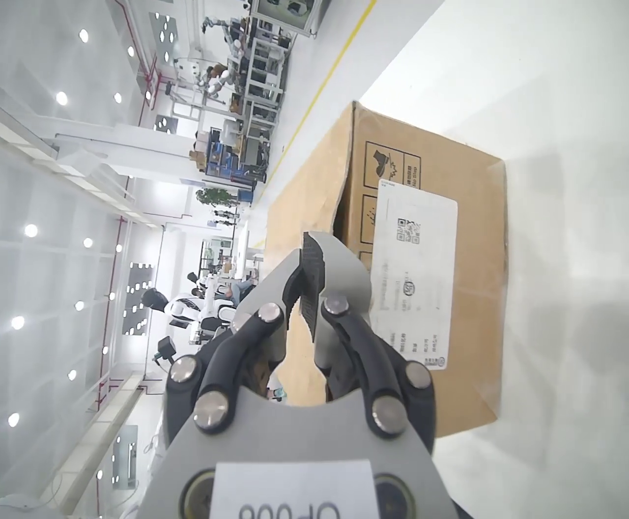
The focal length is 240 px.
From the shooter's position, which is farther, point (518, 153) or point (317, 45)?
point (317, 45)

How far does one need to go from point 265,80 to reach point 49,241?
5.330 m

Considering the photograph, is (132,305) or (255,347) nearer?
(255,347)

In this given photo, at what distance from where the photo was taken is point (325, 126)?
7.701ft

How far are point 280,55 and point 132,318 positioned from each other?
25.354 feet

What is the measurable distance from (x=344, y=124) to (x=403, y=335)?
151 millimetres

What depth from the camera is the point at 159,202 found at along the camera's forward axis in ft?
21.903

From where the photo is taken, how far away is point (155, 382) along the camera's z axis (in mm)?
6566

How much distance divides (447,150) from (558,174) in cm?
8.8

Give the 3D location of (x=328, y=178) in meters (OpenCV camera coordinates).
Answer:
(0.015, -0.053, 0.174)

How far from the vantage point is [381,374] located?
65mm

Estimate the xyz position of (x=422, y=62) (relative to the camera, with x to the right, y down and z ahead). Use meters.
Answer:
(0.167, -0.270, 0.321)

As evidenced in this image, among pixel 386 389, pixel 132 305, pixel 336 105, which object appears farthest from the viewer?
pixel 132 305

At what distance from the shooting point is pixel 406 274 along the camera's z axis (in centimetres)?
16.1

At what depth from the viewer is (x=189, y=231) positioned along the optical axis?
7.031 metres

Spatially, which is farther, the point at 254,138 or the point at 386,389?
the point at 254,138

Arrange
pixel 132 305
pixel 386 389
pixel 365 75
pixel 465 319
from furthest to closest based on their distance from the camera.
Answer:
1. pixel 132 305
2. pixel 365 75
3. pixel 465 319
4. pixel 386 389

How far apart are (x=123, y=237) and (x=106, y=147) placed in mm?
2784

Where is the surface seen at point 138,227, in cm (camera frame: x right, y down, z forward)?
(-502.9, -64.7, 681.9)

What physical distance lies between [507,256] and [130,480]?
29.459 feet

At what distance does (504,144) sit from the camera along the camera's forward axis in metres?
0.208

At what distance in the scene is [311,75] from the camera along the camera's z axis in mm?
2977

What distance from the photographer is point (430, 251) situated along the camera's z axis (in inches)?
6.66
